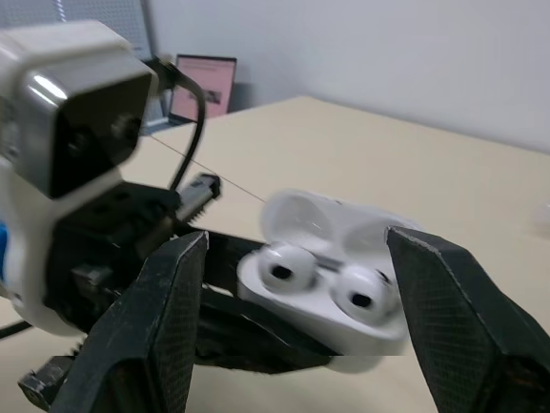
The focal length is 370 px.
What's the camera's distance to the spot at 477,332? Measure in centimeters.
6.3 centimeters

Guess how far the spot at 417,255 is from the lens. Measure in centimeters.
8.5 centimeters

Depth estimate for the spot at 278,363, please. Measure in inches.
4.5 inches

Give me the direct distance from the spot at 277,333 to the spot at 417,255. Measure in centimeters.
4.8 centimeters

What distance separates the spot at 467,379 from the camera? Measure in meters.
0.065 meters

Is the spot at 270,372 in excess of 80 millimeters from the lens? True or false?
True

